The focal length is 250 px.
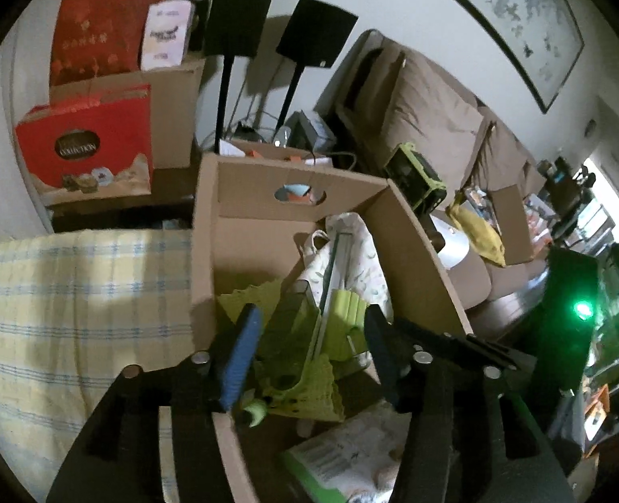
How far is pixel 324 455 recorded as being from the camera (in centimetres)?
11.3

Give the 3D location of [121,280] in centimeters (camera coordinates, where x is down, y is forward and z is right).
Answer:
(3.1, 19.9, -19.1)

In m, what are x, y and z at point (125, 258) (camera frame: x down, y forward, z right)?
(0.008, 0.212, -0.197)

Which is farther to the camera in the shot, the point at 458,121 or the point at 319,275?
the point at 458,121

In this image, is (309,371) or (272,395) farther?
(309,371)

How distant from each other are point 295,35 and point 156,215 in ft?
2.06

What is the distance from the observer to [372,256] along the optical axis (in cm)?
26.0

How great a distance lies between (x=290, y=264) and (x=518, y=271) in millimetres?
1262

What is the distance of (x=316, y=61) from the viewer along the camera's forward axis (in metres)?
0.58

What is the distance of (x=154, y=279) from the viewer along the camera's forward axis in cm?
21.5

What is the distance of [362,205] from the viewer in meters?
0.33

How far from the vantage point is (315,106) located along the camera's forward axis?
905 millimetres

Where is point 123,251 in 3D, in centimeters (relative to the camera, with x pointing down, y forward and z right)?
(0.1, 21.4, -20.2)

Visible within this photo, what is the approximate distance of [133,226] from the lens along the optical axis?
0.48 metres

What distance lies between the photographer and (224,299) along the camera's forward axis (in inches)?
7.14

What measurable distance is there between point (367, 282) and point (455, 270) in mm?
663

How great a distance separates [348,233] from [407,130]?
0.59 meters

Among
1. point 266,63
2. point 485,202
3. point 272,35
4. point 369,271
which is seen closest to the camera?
point 369,271

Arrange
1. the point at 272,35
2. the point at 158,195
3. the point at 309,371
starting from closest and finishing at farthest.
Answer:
the point at 309,371
the point at 158,195
the point at 272,35

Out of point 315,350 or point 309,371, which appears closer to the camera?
point 309,371

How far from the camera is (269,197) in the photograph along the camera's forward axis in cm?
27.7

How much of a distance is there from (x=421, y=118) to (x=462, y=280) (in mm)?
566

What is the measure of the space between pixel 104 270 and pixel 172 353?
11.7 centimetres
